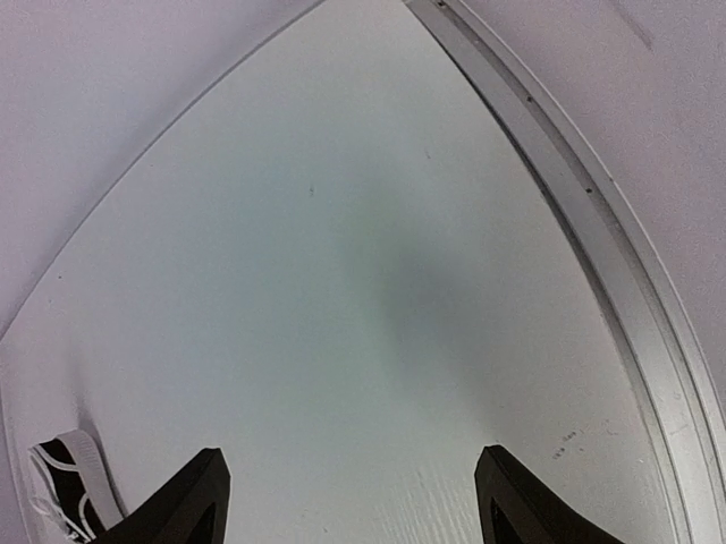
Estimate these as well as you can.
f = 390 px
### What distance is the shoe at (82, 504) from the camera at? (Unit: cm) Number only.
30.2

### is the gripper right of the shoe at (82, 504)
yes

